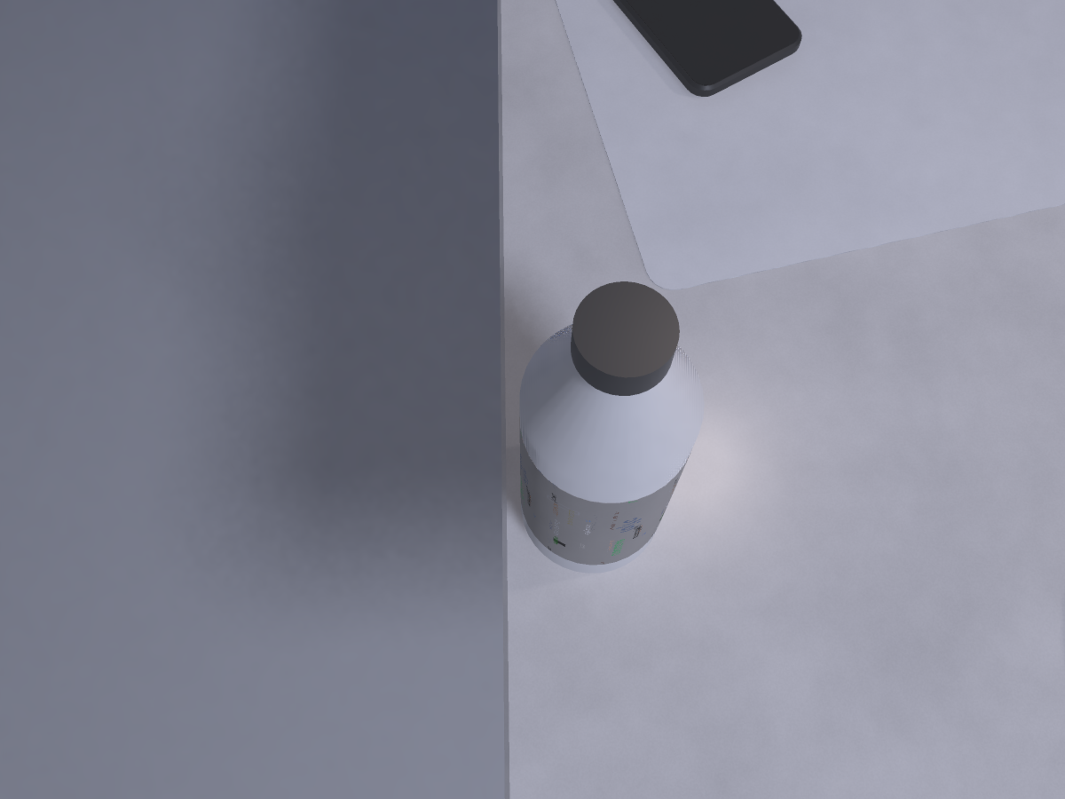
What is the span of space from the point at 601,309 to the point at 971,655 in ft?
0.797

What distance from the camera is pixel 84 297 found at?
4.557 ft

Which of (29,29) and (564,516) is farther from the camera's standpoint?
(29,29)

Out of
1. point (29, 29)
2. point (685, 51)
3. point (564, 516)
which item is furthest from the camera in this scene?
point (29, 29)

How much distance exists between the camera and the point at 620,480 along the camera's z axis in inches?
12.64

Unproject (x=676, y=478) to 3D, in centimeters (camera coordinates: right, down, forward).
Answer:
(4.9, 2.7, 35.2)

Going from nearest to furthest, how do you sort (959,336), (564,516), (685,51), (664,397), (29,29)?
(664,397), (564,516), (959,336), (685,51), (29,29)

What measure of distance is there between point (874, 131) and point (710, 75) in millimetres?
87

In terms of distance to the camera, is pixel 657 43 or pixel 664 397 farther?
pixel 657 43

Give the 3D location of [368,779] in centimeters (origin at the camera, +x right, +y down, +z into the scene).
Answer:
(-18.4, 42.8, 115.6)

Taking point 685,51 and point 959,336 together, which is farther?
point 685,51

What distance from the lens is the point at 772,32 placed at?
1.745 ft

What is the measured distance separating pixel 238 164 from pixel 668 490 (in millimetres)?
1267

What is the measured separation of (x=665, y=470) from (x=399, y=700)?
0.945m

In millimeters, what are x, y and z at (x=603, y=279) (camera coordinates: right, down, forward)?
(33, -57, 485)

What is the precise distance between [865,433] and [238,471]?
98.9cm

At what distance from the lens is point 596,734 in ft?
1.333

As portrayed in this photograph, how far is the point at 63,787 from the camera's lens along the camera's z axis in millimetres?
1150

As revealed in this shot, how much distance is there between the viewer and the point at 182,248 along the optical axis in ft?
4.658

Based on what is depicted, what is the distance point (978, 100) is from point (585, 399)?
34.3 cm

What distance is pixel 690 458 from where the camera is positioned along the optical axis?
1.480 feet

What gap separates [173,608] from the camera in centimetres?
122.8

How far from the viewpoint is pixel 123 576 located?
1.243m
